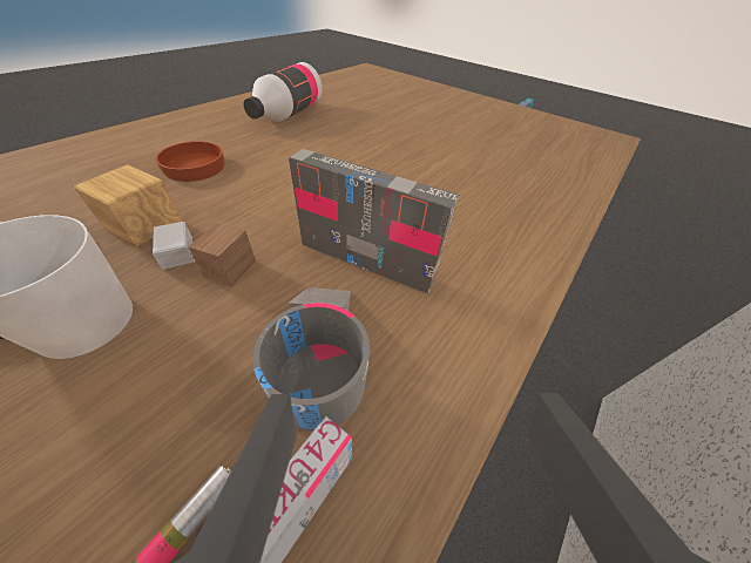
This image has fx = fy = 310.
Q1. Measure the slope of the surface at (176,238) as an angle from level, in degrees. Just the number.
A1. 0

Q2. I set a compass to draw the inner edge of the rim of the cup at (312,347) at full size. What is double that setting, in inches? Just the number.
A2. 2.5

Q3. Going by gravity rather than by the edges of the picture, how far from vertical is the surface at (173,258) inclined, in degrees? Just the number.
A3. 0

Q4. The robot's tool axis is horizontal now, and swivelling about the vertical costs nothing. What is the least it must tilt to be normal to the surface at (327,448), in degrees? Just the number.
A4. 90

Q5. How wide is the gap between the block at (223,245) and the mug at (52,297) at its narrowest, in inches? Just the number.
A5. 2.1

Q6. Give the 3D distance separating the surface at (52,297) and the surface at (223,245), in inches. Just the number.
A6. 4.3

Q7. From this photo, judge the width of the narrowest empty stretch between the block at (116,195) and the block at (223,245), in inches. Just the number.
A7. 3.2

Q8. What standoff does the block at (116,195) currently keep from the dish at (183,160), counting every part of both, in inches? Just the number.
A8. 2.2

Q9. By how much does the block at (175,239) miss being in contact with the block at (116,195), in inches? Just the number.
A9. 0.6

